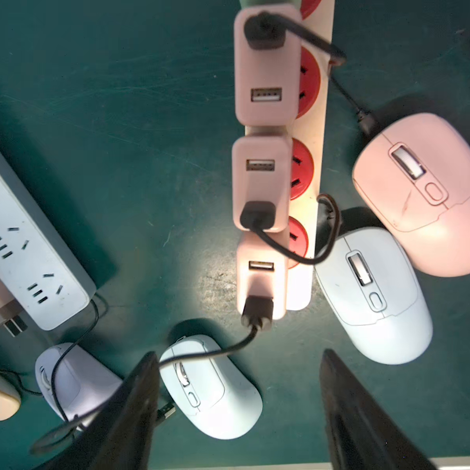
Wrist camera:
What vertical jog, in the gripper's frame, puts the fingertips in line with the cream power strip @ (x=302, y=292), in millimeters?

Go 38 mm down.

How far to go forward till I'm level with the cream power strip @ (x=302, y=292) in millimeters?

87 mm ahead.

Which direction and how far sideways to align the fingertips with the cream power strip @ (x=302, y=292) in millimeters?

My estimate is 44 mm to the right.

